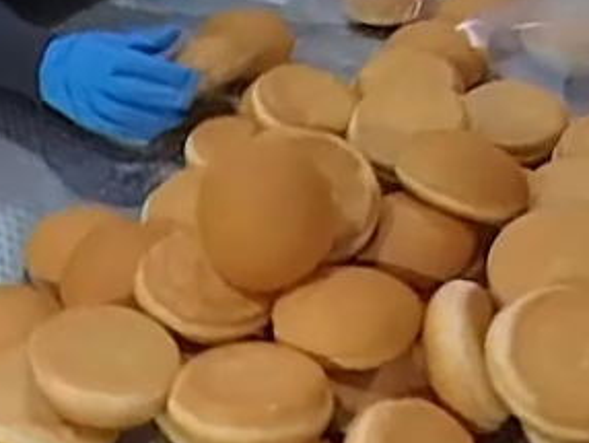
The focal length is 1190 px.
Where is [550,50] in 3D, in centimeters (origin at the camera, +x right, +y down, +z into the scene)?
(23.6, -15.7, 111.0)

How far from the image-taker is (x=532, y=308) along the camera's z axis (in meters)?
0.719

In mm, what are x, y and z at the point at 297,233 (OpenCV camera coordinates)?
(2, 8, 808)

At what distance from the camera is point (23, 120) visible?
43.32 inches

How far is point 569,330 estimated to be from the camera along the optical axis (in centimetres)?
72.2

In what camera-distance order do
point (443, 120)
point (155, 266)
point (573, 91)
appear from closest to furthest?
point (155, 266) < point (443, 120) < point (573, 91)

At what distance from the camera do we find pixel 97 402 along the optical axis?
718 millimetres

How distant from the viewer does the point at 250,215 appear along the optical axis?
798 millimetres

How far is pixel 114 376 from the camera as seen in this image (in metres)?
0.733

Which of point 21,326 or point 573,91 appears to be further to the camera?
point 573,91

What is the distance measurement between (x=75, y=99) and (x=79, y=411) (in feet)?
1.316

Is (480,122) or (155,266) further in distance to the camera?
(480,122)

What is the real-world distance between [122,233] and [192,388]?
0.645 feet

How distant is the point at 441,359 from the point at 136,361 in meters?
0.196

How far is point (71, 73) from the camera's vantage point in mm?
1030

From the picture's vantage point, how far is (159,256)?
2.617 ft

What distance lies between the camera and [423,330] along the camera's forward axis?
790 millimetres

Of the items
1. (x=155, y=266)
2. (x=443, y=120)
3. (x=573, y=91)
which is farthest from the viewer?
(x=573, y=91)

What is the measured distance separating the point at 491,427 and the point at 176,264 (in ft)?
0.763

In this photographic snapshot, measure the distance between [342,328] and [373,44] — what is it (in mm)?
498

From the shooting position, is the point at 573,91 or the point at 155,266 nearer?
the point at 155,266

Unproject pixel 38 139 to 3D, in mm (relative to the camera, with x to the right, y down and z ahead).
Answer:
(-238, -77, 1098)

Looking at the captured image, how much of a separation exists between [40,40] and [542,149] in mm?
518
